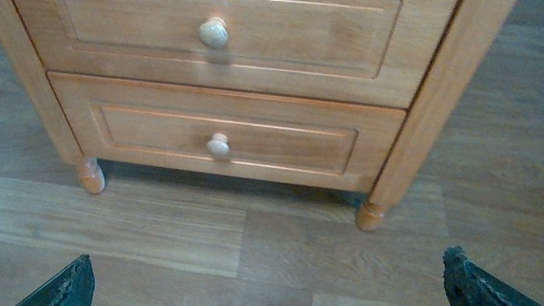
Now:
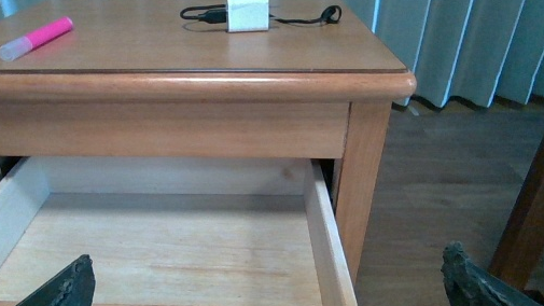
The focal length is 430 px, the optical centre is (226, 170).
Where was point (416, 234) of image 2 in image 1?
[501, 85]
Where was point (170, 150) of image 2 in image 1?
out of view
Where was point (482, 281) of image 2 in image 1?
on the gripper
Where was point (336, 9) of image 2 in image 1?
out of view
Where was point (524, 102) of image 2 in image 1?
out of view
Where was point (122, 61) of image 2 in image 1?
out of view
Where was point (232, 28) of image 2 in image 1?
out of view
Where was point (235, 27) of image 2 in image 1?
out of view
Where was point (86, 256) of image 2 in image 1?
on the gripper
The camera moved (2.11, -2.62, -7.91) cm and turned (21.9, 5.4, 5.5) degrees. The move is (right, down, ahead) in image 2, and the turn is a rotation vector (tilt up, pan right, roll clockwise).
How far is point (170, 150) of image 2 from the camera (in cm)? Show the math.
Same point in image 1: out of view, so can't triangulate
Estimated depth ≈ 41.9 cm
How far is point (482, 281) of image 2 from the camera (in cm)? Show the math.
Same point in image 1: it moves with the camera, so can't triangulate
Estimated depth ≈ 8.7 cm
